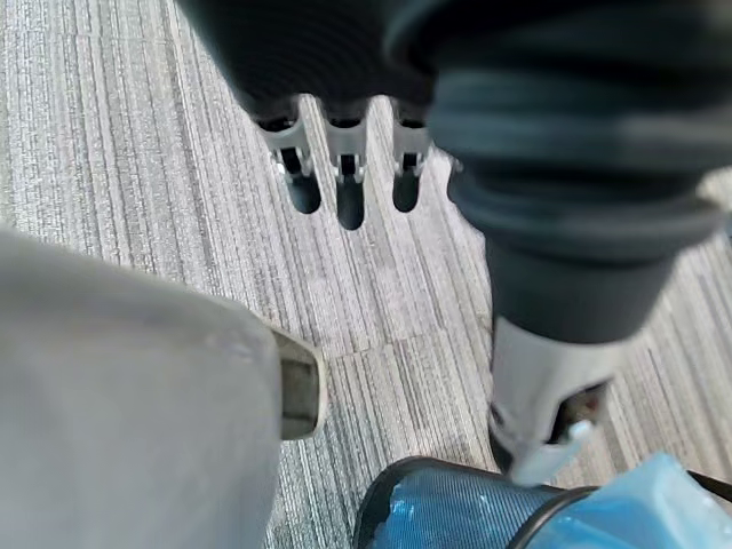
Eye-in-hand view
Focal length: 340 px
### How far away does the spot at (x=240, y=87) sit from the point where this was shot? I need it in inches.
The camera is 3.0in from the spot at (x=240, y=87).

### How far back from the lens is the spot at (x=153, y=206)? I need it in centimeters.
I'd estimate 39.3cm.

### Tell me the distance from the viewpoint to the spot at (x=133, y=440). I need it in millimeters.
106mm.

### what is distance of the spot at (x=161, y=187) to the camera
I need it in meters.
Approximately 0.402m.

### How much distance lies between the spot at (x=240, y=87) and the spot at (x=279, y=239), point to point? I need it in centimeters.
Around 38.2cm, point to point.

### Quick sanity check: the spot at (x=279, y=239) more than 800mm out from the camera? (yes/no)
No

